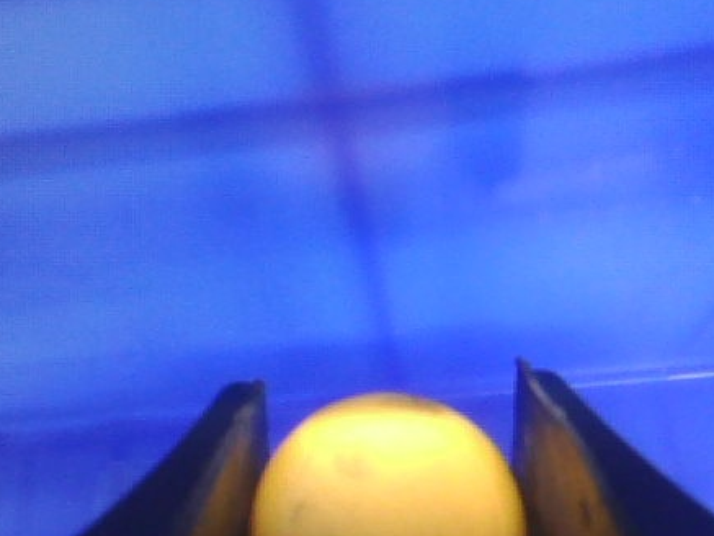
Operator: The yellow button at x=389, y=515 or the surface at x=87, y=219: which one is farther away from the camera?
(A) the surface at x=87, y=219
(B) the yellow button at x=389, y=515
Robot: A
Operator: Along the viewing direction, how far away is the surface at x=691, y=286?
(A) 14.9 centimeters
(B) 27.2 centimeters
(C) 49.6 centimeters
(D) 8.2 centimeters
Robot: A
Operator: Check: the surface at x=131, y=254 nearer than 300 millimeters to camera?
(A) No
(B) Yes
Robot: B
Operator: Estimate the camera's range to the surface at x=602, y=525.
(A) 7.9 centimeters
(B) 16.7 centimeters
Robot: A
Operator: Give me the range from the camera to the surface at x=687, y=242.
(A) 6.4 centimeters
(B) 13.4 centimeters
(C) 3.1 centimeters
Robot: B
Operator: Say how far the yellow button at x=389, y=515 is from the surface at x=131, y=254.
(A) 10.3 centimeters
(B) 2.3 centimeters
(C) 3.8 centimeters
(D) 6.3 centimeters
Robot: D
